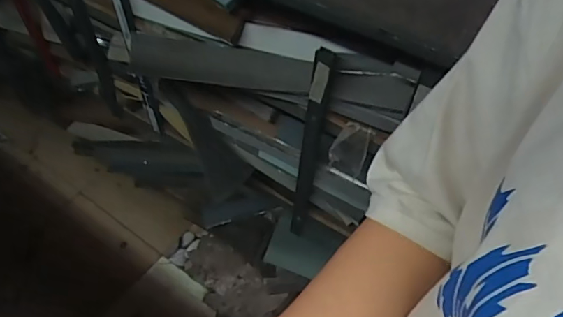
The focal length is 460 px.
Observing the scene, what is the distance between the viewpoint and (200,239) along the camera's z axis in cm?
149.2

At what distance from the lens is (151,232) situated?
4.948ft

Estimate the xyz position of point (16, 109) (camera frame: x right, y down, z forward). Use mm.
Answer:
(-1025, -188, 1780)

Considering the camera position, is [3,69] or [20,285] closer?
[20,285]

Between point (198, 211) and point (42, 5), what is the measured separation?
2.142ft

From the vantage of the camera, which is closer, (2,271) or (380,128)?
(380,128)

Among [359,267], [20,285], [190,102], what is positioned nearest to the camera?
[359,267]

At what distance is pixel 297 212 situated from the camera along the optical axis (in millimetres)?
1026

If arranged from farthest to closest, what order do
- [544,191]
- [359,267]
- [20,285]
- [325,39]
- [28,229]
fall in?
[28,229], [20,285], [325,39], [359,267], [544,191]

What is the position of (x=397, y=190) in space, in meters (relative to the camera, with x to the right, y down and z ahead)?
(0.087, 0.024, 0.344)

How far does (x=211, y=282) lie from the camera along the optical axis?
1404 mm

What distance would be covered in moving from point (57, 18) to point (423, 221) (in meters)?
1.088

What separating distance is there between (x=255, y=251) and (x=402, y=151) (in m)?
0.972

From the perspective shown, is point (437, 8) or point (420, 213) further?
point (437, 8)

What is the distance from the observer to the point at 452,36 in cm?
51.1

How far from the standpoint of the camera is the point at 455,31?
52.2cm

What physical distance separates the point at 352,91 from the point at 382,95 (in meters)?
0.048

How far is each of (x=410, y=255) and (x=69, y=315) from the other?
1.218 meters

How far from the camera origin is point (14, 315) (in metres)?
1.222

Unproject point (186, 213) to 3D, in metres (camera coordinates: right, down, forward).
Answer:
(-0.291, 0.168, 1.407)

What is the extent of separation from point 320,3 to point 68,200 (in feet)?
4.235

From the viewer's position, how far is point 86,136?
1549 mm

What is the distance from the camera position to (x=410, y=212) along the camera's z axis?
1.090 ft
